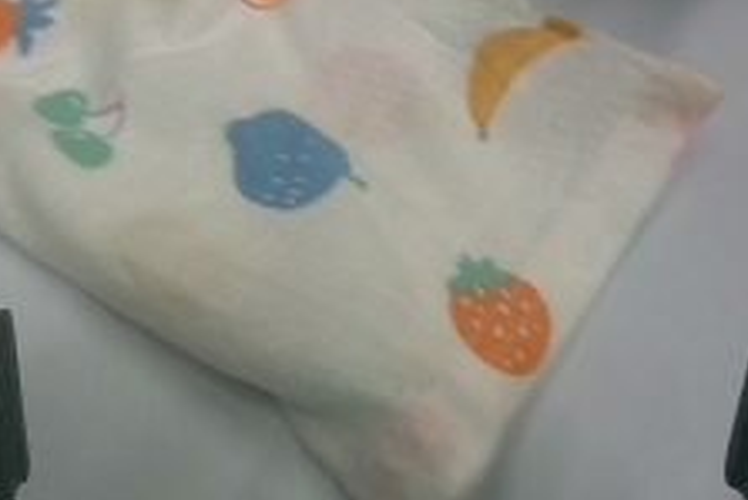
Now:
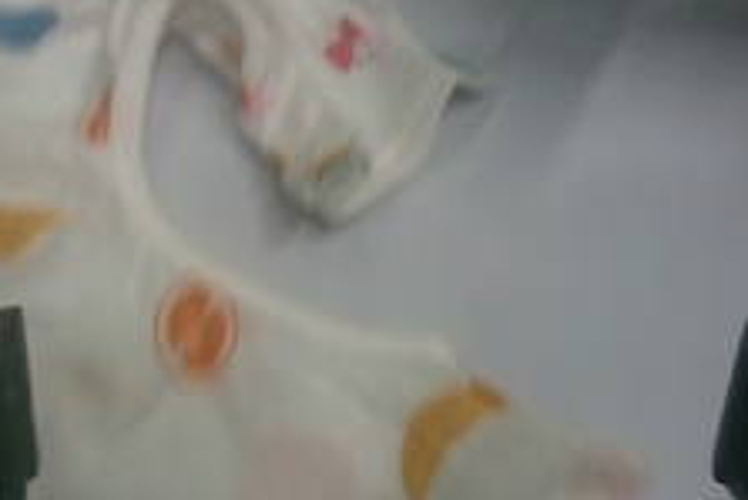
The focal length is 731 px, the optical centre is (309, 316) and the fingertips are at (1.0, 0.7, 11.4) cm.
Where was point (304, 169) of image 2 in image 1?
out of view
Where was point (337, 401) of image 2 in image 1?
[405, 27]
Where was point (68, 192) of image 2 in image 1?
out of view
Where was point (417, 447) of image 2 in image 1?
[486, 71]
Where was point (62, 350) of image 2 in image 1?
out of view
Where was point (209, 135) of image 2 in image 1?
out of view
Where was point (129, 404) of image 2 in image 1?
[195, 9]
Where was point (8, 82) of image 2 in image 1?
out of view
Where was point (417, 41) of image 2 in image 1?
out of view
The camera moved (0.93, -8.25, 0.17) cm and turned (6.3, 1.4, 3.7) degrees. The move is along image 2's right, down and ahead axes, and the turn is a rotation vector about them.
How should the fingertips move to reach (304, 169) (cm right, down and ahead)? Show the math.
Same point in image 1: out of view, so can't triangulate
Estimated depth ≈ 25.3 cm
Right of the camera = (x - centre x) · depth / focal length = (304 - 309) · 25.3 / 731 = -0.2 cm
Down from the camera = (y - centre y) · depth / focal length = (169 - 316) · 25.3 / 731 = -5.1 cm
Offset = (right, down, depth) - fingertips = (-0.2, -5.1, 25.3) - (1.0, 0.7, 11.4) = (-1.2, -5.8, 13.9) cm
If I closed now, would that point be between the fingertips? no
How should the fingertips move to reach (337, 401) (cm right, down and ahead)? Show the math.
Same point in image 1: (405, 27)
Lens distortion: small
Corrected for the turn = (405, 27) rotated by (-6.3, -1.4, -3.7) degrees = (368, 112)
Shift in y = 112 - 401 = -289 px
Pixels from centre = 112 - 316 = -204 px
Depth = (focal length · move down - pixels from centre · move ahead) / shift = (731 · (-8.25) - (-204) · 0.17) / (-289) = (-6030.75 - (-34.68)) / (-289) = -5996.07 / (-289) = 20.7 cm
Right of the camera = (x - centre x) · depth / focal length = (337 - 309) · 20.7 / 731 = 0.8 cm
Down from the camera = (y - centre y) · depth / focal length = (401 - 316) · 20.7 / 731 = 2.4 cm
Offset = (right, down, depth) - fingertips = (0.8, 2.4, 20.7) - (1.0, 0.7, 11.4) = (-0.2, 1.7, 9.3) cm
If I closed now, would that point be between the fingertips? no
